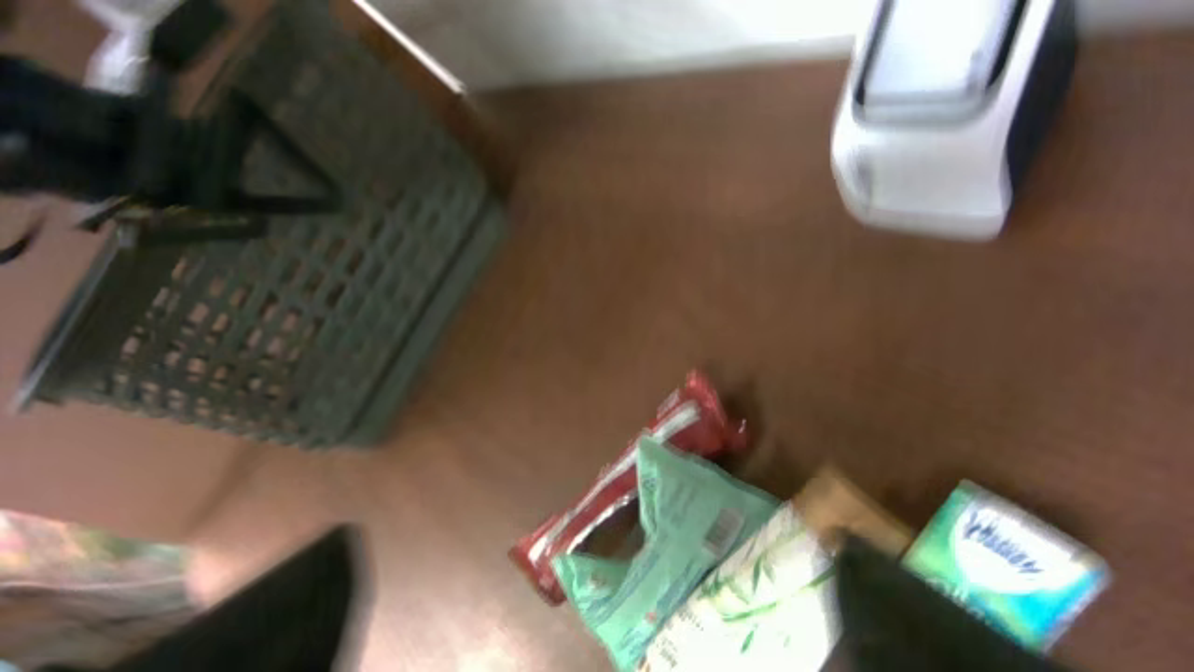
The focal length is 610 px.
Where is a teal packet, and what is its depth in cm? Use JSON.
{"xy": [702, 512], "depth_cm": 31.0}
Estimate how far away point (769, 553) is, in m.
0.270
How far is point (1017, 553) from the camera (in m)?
0.230
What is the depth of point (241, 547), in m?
0.736
